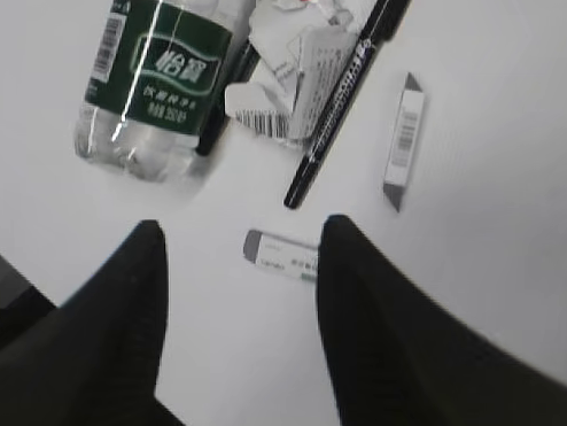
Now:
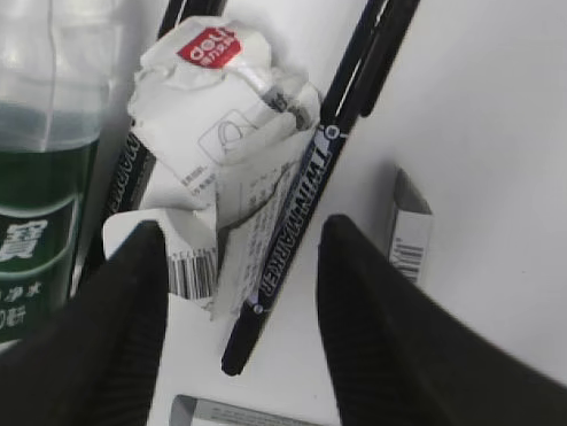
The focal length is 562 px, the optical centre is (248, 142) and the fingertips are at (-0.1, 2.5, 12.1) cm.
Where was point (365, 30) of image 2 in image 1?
out of view
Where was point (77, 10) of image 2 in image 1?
out of view
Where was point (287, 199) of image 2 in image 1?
[336, 86]
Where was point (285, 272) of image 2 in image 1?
[331, 135]
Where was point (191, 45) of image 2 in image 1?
out of view
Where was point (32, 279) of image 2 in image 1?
[193, 98]
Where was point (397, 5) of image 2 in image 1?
out of view
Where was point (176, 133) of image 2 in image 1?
[274, 38]
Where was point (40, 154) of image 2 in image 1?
[210, 22]
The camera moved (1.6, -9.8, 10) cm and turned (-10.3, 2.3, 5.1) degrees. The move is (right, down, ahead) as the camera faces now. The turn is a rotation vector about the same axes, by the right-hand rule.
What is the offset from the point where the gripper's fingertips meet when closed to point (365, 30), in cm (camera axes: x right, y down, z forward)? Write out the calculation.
Same point in image 1: out of view, so can't triangulate
Depth by eye ≈ 15.4 cm
Right of the camera = (x - centre x) · depth / focal length = (365 - 248) · 15.4 / 562 = 3.2 cm
Down from the camera = (y - centre y) · depth / focal length = (30 - 142) · 15.4 / 562 = -3.1 cm
From the fingertips = (right, down, depth) - fingertips = (3.2, -3.1, 15.4) - (-0.1, 2.5, 12.1) = (3.3, -5.6, 3.3) cm
Between the fingers? no
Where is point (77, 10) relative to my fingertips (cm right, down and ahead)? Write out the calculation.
Same point in image 1: out of view, so can't triangulate
Depth by eye ≈ 13.3 cm
Right of the camera = (x - centre x) · depth / focal length = (77 - 248) · 13.3 / 562 = -4.0 cm
Down from the camera = (y - centre y) · depth / focal length = (10 - 142) · 13.3 / 562 = -3.1 cm
From the fingertips = (right, down, depth) - fingertips = (-4.0, -3.1, 13.3) - (-0.1, 2.5, 12.1) = (-3.9, -5.6, 1.2) cm
Between the fingers? no
